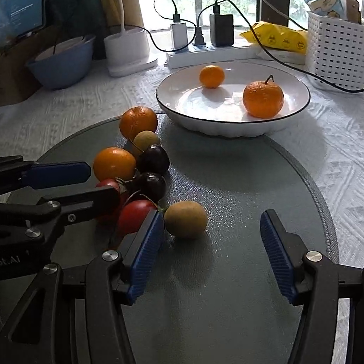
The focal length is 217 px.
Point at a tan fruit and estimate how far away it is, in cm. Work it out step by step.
Location: (186, 219)
Opposite edges: (185, 200), (185, 238)
Apparent size = 238 - 200 = 38 px
Real size ≈ 2.4 cm
Distance = focal length * real size / apparent size = 217 * 2.4 / 38 = 13.7 cm
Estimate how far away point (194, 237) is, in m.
0.13
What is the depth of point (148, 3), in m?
1.55
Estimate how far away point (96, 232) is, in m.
0.14
